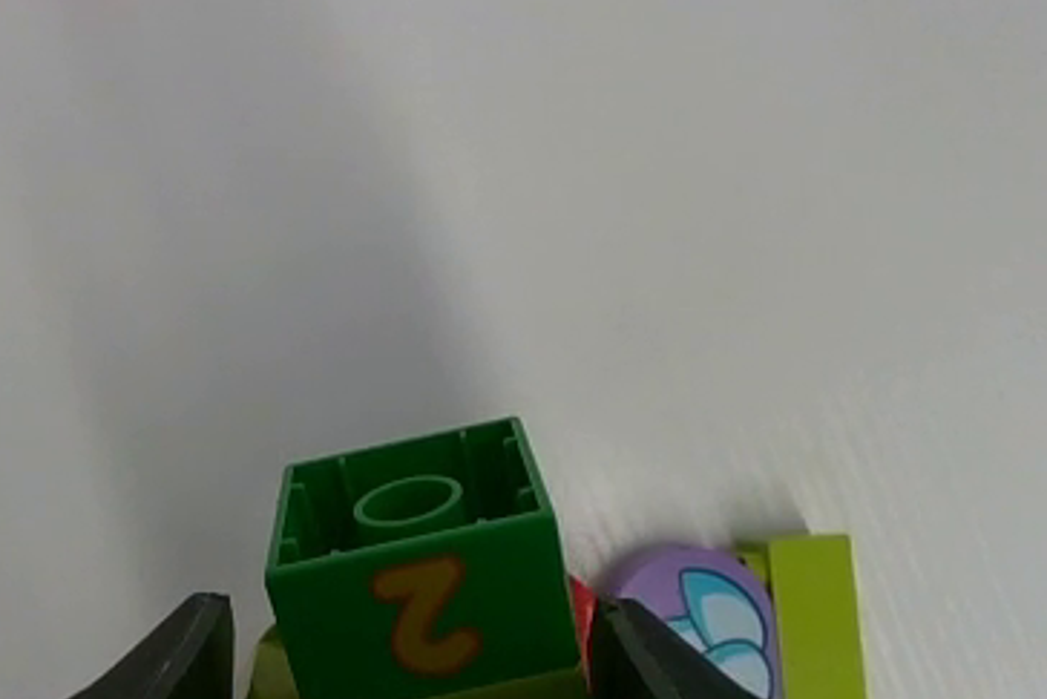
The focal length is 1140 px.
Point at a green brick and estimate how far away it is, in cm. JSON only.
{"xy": [418, 579], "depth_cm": 11.9}
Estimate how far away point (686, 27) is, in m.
0.298
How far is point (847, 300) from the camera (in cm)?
29.3
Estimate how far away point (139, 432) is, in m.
0.298
